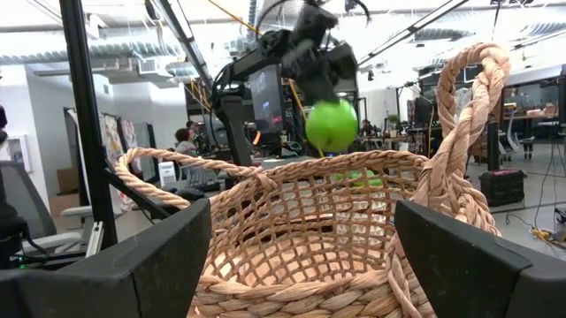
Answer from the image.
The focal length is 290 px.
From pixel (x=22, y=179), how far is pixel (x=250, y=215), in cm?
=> 170.7 cm
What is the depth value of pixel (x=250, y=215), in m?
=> 0.388 m
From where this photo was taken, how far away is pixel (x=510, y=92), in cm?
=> 511.1 cm
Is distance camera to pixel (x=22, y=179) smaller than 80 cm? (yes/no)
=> no
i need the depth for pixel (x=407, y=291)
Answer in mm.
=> 146 mm
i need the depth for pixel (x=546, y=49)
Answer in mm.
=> 5095 mm
